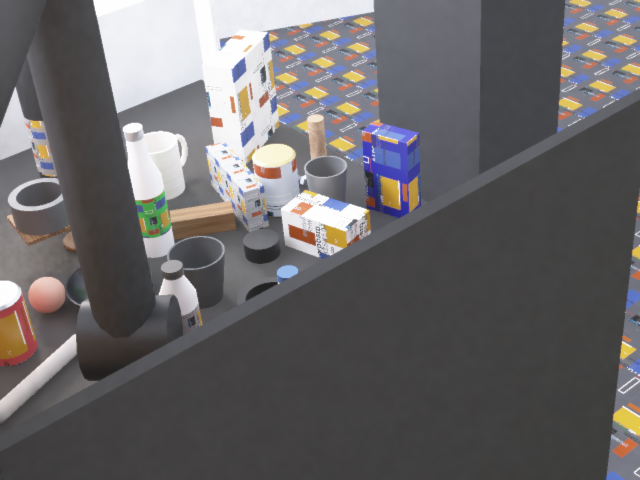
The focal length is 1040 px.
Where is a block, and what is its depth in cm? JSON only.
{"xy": [202, 220], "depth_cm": 176.6}
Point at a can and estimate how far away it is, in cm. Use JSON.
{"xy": [277, 176], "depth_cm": 175.8}
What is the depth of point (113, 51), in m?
2.122
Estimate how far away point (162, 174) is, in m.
1.856
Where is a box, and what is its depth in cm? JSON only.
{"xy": [323, 224], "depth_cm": 165.4}
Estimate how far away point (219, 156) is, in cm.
183.7
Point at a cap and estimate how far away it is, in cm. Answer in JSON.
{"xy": [261, 246], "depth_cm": 169.1}
